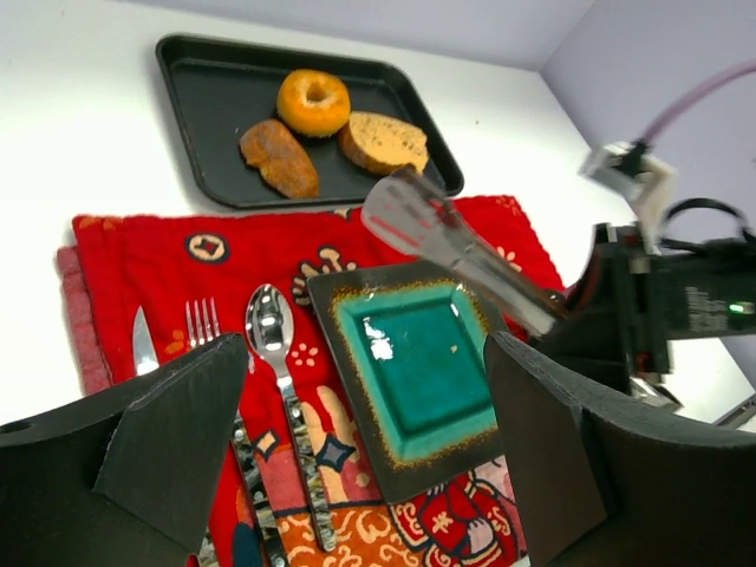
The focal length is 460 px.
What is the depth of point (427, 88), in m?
0.721
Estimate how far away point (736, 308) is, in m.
0.269
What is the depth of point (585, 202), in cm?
76.1
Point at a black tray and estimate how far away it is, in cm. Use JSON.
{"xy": [221, 83], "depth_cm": 53.2}
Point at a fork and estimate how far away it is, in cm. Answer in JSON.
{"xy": [203, 325], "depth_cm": 36.8}
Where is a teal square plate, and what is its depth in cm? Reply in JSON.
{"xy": [405, 327], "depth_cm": 45.6}
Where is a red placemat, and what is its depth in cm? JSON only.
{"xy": [154, 262], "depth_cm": 37.3}
